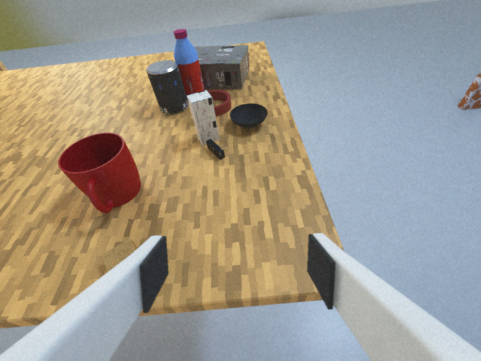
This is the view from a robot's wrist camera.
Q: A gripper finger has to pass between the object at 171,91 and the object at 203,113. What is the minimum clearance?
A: 12.4 cm
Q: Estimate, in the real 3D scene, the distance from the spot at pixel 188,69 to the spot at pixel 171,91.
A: 8.0 cm
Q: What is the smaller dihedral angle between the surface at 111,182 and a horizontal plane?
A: 87 deg
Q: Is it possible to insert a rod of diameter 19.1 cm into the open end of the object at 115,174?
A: no
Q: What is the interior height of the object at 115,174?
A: 9.2 cm
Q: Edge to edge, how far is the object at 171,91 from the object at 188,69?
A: 1.2 cm
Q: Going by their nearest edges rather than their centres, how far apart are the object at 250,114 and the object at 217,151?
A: 6.6 cm
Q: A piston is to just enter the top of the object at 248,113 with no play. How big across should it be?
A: 8.3 cm
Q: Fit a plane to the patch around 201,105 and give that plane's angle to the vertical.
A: 0 deg
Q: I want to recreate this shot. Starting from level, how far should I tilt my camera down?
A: 47 deg
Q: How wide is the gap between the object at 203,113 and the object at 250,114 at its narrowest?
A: 3.9 cm
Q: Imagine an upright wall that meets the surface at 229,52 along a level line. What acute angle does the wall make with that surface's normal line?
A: 0 deg
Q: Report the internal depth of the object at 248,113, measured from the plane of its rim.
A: 2.5 cm
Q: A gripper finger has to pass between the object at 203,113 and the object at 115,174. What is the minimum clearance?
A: 13.5 cm
